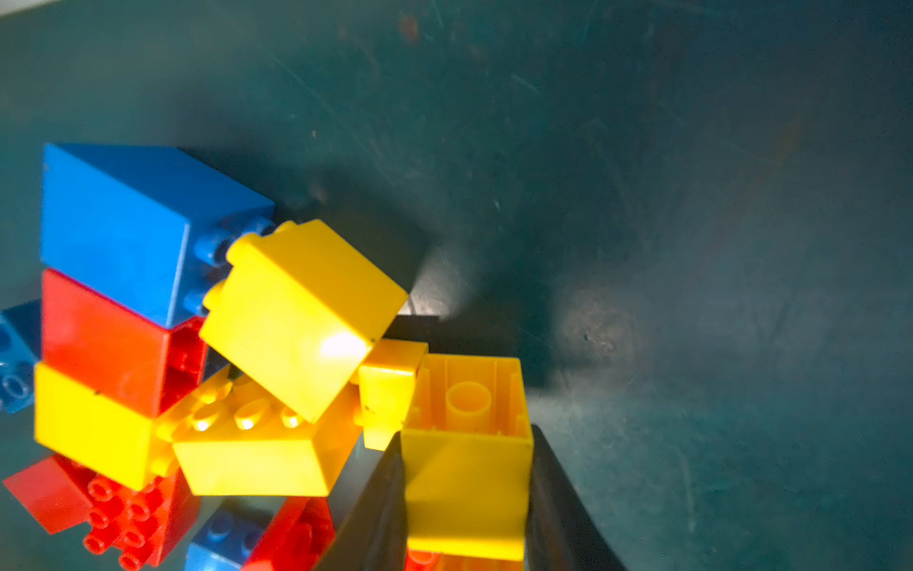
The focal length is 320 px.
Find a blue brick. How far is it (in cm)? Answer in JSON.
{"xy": [144, 217], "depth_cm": 8.2}
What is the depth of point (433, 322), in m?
0.113
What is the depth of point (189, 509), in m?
0.144
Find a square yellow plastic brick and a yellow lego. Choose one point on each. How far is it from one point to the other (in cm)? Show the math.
Square yellow plastic brick: pixel (248, 448), depth ≈ 9.6 cm
Yellow lego: pixel (467, 431), depth ≈ 8.3 cm
Offset in the image plane ≈ 6.6 cm
Depth offset = 9.6 − 8.3 = 1.3 cm
Straight-line distance = √(offset in the image plane² + depth offset²) = √(6.6² + 1.3²) = 6.7 cm
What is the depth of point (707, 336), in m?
0.103
